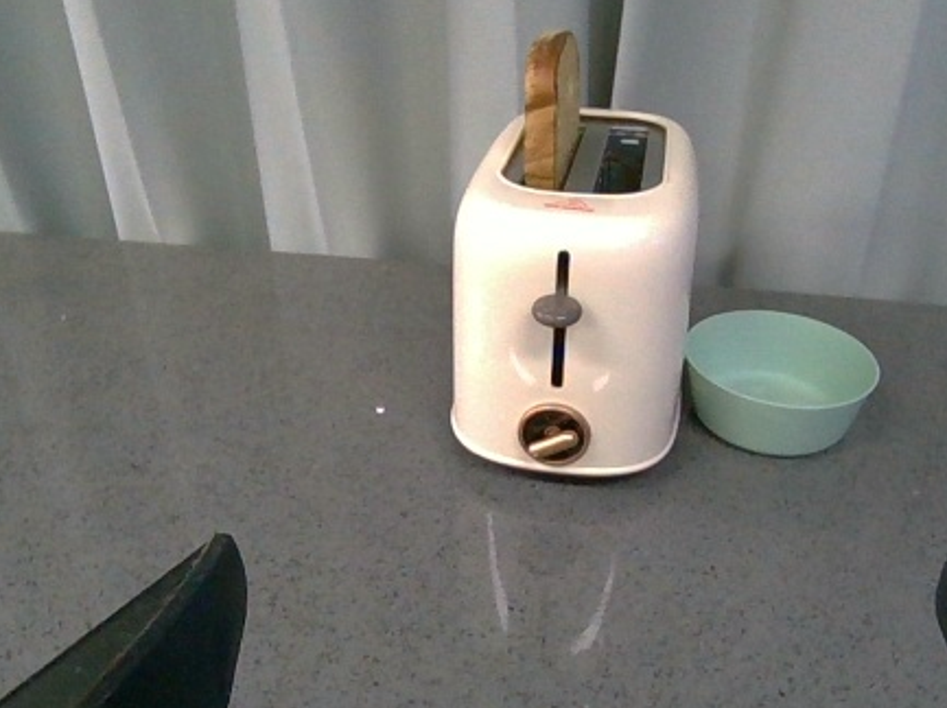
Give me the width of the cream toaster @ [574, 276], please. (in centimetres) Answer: 12.2
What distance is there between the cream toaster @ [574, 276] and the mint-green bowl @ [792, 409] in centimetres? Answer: 16.1
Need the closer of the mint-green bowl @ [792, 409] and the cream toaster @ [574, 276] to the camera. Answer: cream toaster
